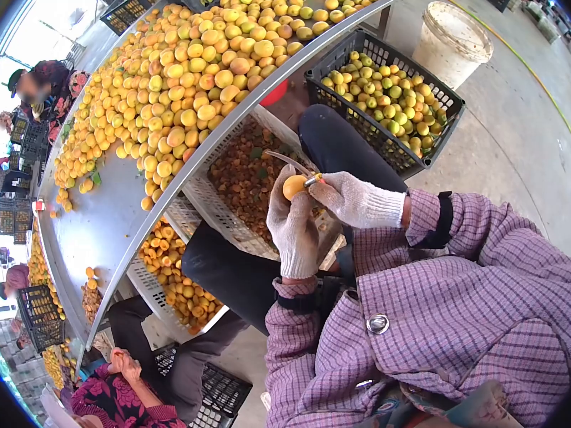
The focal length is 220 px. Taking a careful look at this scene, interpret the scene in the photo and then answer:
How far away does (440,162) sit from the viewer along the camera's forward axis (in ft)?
2.33

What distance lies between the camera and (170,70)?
1.335ft

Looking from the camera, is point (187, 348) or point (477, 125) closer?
point (187, 348)

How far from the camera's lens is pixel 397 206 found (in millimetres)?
266

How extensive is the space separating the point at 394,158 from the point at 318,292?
0.54 metres

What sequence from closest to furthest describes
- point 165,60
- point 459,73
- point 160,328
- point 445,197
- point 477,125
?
point 445,197 < point 165,60 < point 459,73 < point 477,125 < point 160,328

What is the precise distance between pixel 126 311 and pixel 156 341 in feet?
1.73

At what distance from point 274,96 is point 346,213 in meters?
0.78

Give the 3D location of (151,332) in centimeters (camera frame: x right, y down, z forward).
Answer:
(-77.6, 69.7, 95.7)

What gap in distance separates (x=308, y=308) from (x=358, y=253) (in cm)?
12.4

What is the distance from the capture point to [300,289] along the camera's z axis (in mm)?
335

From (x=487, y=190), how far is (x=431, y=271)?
87.7 centimetres

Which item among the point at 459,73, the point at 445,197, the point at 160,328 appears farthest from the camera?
the point at 160,328

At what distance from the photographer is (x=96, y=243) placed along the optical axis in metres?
0.58

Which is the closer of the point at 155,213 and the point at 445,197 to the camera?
the point at 445,197

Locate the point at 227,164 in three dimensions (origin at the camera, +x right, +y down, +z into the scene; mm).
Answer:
(-237, -198, 849)

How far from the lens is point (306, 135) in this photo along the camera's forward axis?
40.5 cm

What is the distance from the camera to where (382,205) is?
272mm

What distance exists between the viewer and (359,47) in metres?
0.63

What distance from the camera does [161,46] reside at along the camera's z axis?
18.26 inches

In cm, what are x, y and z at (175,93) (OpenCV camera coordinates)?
(-28.4, -30.3, 44.4)

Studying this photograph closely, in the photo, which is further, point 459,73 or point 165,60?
point 459,73

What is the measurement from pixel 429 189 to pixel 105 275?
50.49 inches
